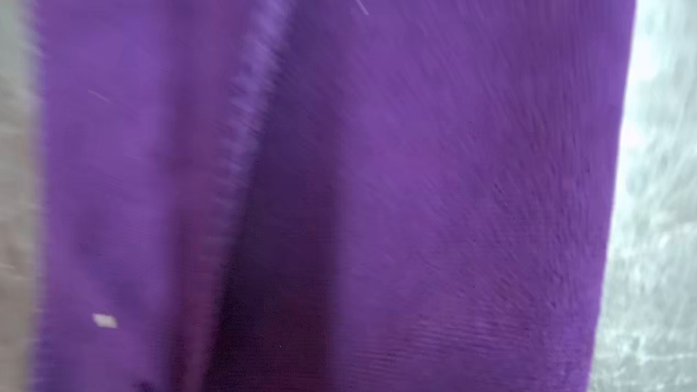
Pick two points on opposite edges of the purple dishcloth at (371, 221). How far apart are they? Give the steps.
Real span ≈ 16.5 cm
Endpoints: (44, 221), (608, 221)
Apparent span = 608 - 44 = 564 px
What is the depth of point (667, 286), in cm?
9.1
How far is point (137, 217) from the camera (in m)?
0.111
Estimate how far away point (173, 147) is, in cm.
10.6
